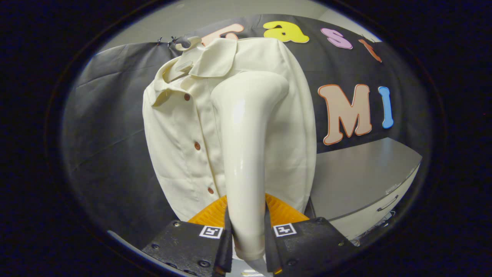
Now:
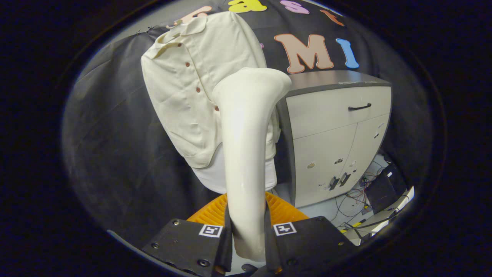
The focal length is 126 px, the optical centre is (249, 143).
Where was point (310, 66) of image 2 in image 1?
[349, 133]
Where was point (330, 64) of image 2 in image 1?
[369, 128]
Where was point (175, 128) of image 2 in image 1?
[179, 208]
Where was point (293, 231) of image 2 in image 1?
on the gripper
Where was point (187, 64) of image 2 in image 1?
[196, 143]
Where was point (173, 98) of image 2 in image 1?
[176, 180]
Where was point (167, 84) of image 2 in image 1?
[168, 159]
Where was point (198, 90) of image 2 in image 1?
[210, 188]
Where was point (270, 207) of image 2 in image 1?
on the gripper
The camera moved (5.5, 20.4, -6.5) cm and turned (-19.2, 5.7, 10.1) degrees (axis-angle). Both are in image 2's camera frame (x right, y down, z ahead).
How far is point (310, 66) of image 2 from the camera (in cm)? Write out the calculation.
In image 1: (349, 133)
Lens distortion: too large to triangulate
Depth ≈ 50.3 cm
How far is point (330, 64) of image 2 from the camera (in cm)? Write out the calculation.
In image 1: (369, 128)
Lens distortion: too large to triangulate
Depth ≈ 47.5 cm
